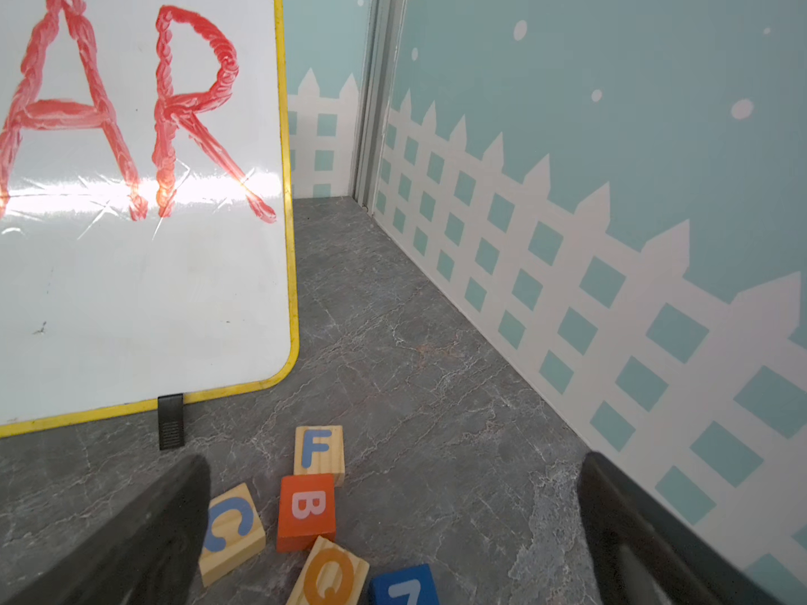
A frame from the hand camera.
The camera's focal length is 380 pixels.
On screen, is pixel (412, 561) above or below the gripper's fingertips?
Below
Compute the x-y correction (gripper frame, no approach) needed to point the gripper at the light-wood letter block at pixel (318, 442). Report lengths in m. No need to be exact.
Left by 0.05 m, down by 0.10 m
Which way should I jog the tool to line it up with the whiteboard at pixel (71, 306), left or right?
Left
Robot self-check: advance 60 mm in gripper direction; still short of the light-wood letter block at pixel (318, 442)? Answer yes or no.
Yes
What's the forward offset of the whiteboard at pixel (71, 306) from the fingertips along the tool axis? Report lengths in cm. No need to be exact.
~12 cm
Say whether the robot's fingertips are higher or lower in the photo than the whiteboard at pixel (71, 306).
Lower
